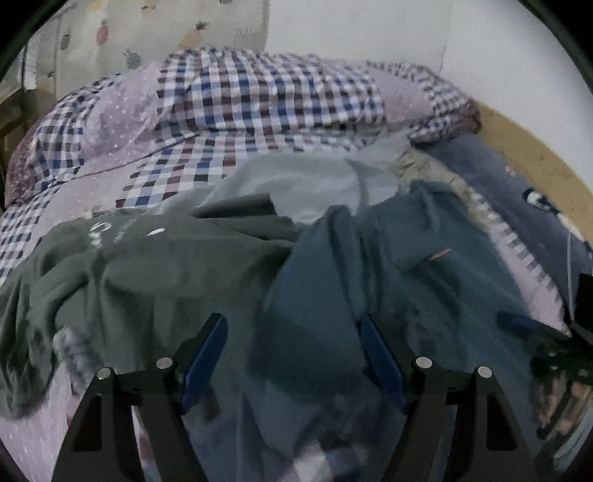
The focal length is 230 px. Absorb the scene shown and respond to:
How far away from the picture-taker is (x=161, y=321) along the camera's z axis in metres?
0.121

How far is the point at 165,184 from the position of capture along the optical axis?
0.336 metres

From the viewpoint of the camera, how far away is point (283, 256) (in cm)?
15.4

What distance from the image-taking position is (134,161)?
392 millimetres

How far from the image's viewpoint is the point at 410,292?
0.825ft

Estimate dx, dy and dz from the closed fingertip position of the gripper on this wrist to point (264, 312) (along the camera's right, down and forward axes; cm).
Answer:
(-1.7, 0.0, 0.8)

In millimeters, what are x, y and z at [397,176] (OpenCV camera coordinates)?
(214, -163, 407)

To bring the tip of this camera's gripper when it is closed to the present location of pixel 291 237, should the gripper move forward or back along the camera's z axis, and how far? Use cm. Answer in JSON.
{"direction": "forward", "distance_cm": 3.8}

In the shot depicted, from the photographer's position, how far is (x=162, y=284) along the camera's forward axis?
119 mm

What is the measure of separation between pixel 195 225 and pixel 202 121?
0.471 metres

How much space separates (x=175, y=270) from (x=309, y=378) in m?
0.104

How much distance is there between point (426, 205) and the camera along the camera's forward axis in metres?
0.299

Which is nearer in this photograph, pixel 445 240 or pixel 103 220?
pixel 103 220

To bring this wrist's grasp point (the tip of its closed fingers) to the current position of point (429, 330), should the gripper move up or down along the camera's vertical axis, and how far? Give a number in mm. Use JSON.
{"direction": "down", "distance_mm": 48}

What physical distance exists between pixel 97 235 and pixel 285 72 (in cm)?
61.2

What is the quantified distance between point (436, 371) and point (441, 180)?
46.4 centimetres

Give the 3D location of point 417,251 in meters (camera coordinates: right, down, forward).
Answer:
(0.163, -0.007, 0.266)

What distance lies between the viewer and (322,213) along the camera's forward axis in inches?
9.92

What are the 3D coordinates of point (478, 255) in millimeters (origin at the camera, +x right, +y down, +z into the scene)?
(281, -3, 260)

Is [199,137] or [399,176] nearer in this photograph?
[399,176]

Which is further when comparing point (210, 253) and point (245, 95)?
point (245, 95)

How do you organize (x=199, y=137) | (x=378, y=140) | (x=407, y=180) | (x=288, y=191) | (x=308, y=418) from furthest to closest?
(x=378, y=140), (x=199, y=137), (x=407, y=180), (x=288, y=191), (x=308, y=418)

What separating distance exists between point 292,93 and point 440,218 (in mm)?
467

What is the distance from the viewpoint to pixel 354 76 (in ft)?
1.707

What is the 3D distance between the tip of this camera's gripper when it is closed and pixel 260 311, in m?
0.022

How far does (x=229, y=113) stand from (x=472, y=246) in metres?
0.587

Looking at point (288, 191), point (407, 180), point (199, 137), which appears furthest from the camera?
point (199, 137)
